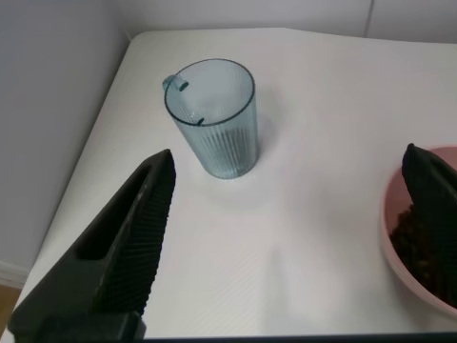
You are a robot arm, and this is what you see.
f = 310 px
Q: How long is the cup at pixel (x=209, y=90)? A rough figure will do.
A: 5 inches
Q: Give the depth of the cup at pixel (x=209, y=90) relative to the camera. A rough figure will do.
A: 13 inches
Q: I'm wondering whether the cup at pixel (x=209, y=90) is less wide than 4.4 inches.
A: yep
